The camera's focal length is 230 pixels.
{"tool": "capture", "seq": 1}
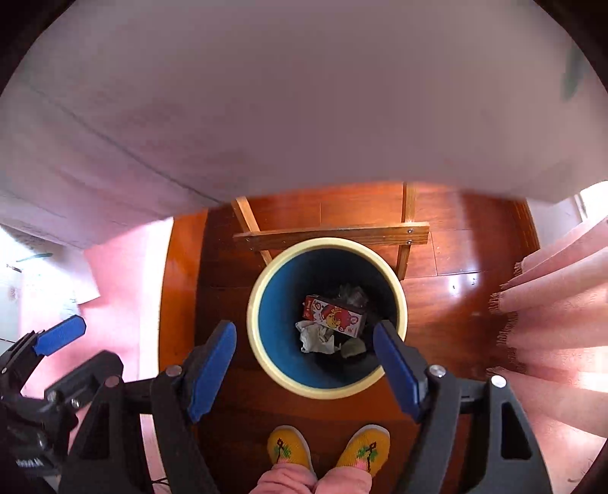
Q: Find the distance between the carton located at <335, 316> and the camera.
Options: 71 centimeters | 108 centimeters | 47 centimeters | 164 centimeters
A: 47 centimeters
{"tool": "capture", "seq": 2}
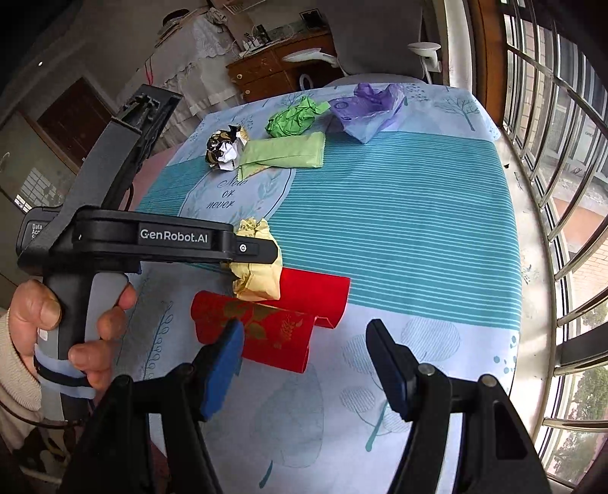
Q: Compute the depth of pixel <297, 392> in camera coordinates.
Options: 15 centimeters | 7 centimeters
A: 15 centimeters
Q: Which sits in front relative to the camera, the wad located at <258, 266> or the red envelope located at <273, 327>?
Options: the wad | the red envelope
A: the red envelope
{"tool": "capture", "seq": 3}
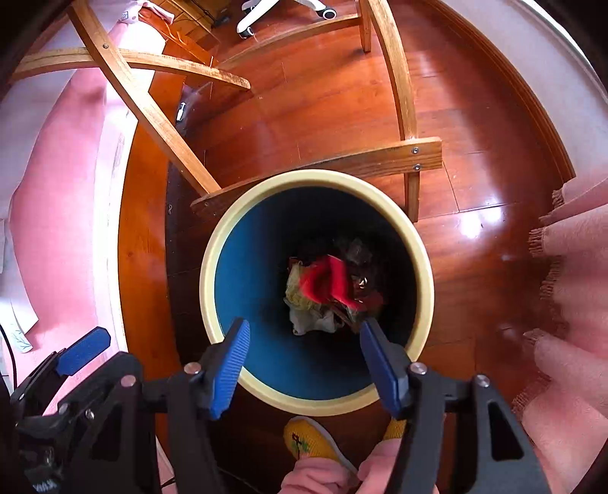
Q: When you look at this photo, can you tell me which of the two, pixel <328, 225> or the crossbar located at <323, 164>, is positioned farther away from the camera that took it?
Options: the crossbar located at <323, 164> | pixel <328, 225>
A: pixel <328, 225>
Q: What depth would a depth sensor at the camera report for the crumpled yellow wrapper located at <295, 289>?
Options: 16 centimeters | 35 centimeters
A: 35 centimeters
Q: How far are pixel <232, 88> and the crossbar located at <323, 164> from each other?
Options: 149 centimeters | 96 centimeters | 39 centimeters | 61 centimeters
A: 61 centimeters
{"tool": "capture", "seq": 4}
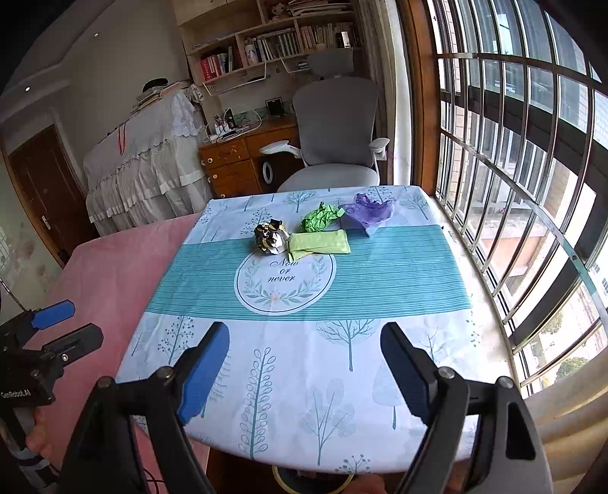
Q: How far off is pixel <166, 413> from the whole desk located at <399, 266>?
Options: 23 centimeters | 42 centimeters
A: 42 centimeters
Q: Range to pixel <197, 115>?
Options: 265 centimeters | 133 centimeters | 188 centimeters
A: 133 centimeters
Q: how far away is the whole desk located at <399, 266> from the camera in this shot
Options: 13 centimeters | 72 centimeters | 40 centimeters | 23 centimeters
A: 40 centimeters
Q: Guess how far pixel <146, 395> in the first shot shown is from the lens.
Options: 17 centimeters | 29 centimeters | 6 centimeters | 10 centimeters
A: 6 centimeters
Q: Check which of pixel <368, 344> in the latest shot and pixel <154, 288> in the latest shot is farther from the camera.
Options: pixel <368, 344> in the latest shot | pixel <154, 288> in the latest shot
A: pixel <154, 288> in the latest shot
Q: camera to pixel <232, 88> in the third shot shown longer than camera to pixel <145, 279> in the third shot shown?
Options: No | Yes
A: Yes
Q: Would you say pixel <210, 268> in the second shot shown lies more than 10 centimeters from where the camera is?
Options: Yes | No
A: Yes
